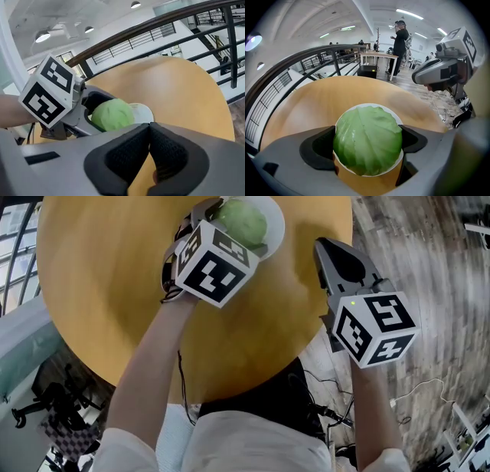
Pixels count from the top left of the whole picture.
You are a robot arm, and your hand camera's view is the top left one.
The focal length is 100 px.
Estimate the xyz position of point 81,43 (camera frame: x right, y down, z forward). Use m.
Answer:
(-2.927, -3.454, 6.331)

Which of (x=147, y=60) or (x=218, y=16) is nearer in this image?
(x=147, y=60)

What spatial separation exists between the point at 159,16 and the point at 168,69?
491mm

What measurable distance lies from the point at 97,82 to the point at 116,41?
1.132 ft

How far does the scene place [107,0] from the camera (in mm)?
4176

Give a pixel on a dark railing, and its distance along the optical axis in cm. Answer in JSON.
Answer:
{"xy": [233, 30], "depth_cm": 37.3}

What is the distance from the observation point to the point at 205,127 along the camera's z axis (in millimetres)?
143

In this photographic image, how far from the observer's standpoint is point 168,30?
4649mm

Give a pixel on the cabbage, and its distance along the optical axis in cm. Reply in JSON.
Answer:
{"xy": [113, 114], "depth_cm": 20.9}

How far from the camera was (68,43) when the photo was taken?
5.035 meters

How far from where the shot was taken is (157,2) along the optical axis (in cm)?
389.4

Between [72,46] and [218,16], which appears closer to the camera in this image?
[218,16]

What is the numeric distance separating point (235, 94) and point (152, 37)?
5.732 metres

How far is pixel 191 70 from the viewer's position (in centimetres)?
27.6

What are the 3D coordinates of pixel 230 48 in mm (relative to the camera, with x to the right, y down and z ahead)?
(896, -370, 478)

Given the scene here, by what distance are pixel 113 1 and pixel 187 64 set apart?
256.70 inches

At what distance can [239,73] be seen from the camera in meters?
0.577

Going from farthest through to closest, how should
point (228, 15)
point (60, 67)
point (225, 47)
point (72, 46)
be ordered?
point (72, 46) → point (225, 47) → point (228, 15) → point (60, 67)

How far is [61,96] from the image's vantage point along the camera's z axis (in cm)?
14.1
